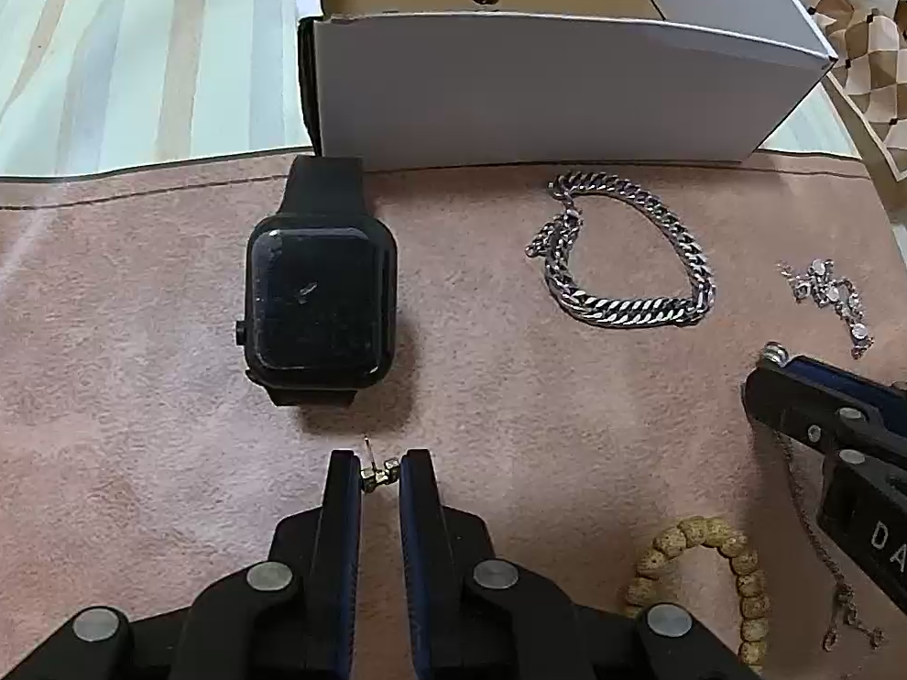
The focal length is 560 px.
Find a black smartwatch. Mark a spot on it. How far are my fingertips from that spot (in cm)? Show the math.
Where the fingertips would meet: at (373, 465), depth ≈ 13.1 cm
Black smartwatch: at (317, 331), depth ≈ 12.1 cm
Forward = object depth - fingertip depth = 12.1 - 13.1 = -1.0 cm
Right of the fingertips ≈ -1.2 cm
Down from the fingertips ≈ -3.2 cm
Straight-line distance = √(forward² + right² + down²) = √((-1.0)² + (-1.2)² + (-3.2)²) = 3.6 cm
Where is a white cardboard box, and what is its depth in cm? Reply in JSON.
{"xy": [638, 29], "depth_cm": 12.5}
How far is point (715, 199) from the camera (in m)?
0.189
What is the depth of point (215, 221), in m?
0.177
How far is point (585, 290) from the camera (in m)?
0.174
